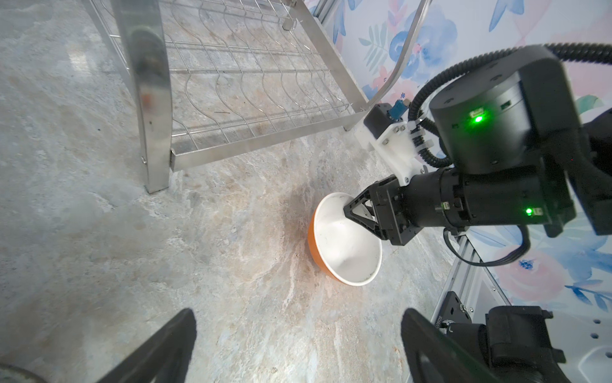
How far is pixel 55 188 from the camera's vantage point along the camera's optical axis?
195 mm

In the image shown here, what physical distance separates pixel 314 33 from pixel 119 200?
17.61 inches

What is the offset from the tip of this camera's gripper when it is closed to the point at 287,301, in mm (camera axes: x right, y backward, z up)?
(-17, -174, -72)

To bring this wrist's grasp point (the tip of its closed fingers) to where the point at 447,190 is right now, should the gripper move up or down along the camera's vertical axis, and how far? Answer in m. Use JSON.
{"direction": "up", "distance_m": 0.056}

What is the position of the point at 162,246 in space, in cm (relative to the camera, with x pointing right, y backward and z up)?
(-14.3, -22.1, -4.9)

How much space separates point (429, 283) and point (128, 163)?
52.6 cm

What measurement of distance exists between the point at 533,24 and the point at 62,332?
77.5 cm

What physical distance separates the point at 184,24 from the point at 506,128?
440 millimetres

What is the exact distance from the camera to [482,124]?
0.452 feet

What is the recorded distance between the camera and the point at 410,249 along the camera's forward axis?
440mm

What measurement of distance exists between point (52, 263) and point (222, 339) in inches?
6.16

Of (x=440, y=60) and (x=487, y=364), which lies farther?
(x=440, y=60)

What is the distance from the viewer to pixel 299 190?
34.4 cm

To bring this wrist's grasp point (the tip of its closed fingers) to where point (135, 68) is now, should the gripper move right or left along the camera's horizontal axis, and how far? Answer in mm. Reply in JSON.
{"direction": "left", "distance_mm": 94}

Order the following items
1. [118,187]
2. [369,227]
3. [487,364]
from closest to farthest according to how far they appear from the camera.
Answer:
[118,187] → [369,227] → [487,364]

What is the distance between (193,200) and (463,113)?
0.872 ft

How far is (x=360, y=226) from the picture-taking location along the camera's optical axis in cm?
33.4

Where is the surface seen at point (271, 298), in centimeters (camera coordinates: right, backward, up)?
(-3.6, -25.9, -11.5)

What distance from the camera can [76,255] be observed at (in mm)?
186

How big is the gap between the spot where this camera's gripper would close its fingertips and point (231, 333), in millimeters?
171

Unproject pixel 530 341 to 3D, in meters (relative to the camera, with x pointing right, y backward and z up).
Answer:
(0.297, -0.276, -0.176)

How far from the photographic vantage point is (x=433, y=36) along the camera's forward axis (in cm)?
50.3

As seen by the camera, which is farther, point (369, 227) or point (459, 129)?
point (369, 227)

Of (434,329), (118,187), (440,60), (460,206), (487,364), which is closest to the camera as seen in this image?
(434,329)

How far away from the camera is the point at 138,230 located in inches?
8.49

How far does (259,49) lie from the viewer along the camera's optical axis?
42.2cm

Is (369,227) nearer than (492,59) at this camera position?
No
